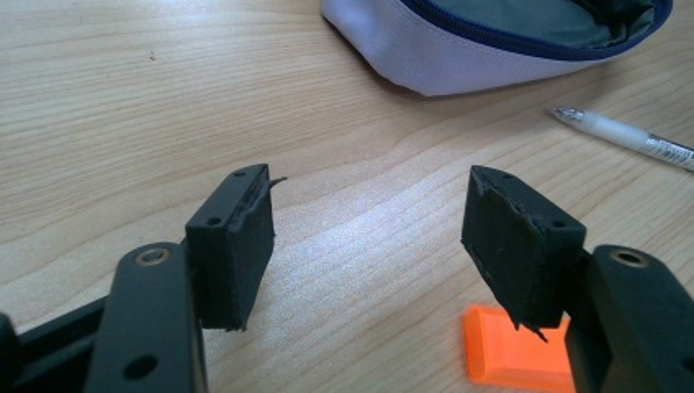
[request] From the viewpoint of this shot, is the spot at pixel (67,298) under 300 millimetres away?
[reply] yes
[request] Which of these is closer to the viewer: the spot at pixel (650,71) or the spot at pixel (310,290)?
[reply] the spot at pixel (310,290)
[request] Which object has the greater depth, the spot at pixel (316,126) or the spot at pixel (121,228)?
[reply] the spot at pixel (316,126)
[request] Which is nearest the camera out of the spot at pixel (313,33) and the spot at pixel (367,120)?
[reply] the spot at pixel (367,120)
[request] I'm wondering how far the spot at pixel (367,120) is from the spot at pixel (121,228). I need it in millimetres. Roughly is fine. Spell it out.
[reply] one hundred ten millimetres
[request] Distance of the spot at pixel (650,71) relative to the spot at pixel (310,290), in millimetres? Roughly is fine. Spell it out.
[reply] three hundred five millimetres
